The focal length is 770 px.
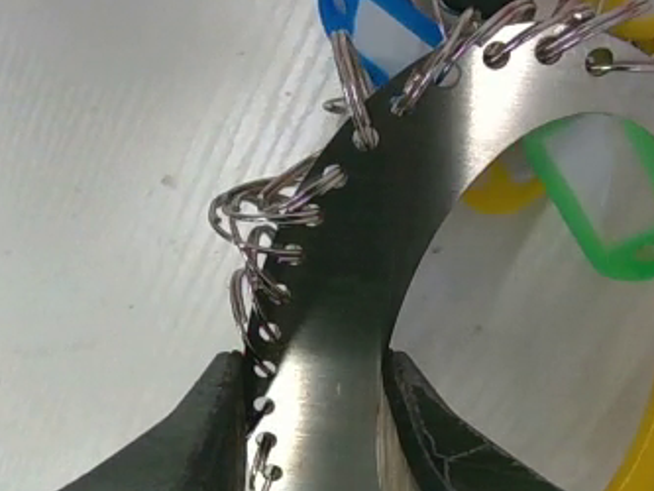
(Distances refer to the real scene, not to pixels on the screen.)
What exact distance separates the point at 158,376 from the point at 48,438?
45 mm

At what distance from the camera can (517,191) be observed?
0.166m

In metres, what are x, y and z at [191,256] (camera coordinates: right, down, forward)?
(-0.034, 0.003, 0.195)

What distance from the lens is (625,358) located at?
16.7 centimetres

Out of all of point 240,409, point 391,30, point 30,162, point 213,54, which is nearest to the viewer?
point 240,409

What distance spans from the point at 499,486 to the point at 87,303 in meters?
0.152

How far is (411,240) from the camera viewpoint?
0.430ft

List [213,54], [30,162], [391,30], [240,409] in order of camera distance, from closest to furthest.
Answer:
[240,409] → [391,30] → [213,54] → [30,162]

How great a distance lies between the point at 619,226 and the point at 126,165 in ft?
0.392

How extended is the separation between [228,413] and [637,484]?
3.41 inches

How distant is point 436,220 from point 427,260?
0.047 m

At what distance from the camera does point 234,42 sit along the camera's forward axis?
0.182 meters

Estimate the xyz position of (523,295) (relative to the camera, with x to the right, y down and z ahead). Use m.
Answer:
(0.044, 0.011, 0.172)

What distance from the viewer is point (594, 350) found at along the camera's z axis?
16.9cm

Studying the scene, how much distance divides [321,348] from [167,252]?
2.86 inches

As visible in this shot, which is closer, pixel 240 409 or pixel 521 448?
pixel 240 409

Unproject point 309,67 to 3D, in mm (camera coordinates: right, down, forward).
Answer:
(-4, -40, 177)

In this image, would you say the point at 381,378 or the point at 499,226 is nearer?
the point at 381,378

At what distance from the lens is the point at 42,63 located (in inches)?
7.80

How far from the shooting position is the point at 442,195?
12.9cm

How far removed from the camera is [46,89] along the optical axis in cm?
19.9

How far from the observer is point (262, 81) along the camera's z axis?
181 mm

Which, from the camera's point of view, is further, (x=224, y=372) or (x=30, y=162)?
(x=30, y=162)
